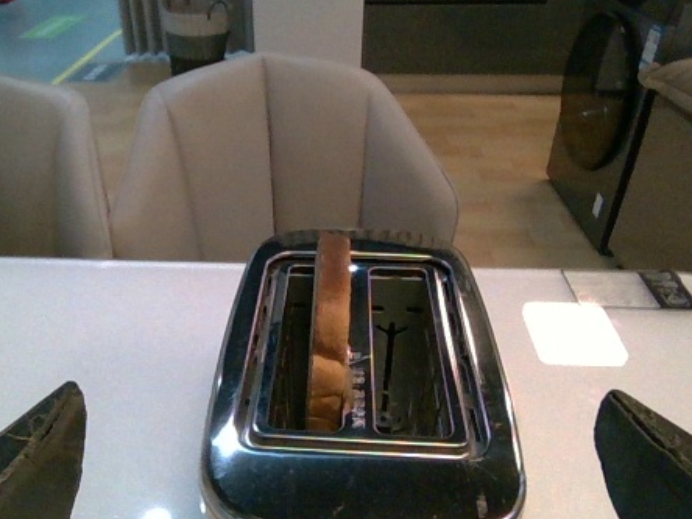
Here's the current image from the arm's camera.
Q: i need the depth for the spot at x=173, y=192
Give it in cm. Leave out the unit.
A: 85.4
Q: Which one's further back, the spot at x=599, y=444 or the spot at x=582, y=334?
A: spot at x=582, y=334
Q: distance camera the spot at x=215, y=441
Give it in cm. Leave out the unit.
A: 28.8
Q: Compute the depth of the spot at x=371, y=94 in camera coordinates. Give it in cm. Leave out the unit.
A: 91.2
Q: Could you estimate how far the spot at x=197, y=102 is from the camera in cm? Leave out the unit.
A: 86.4
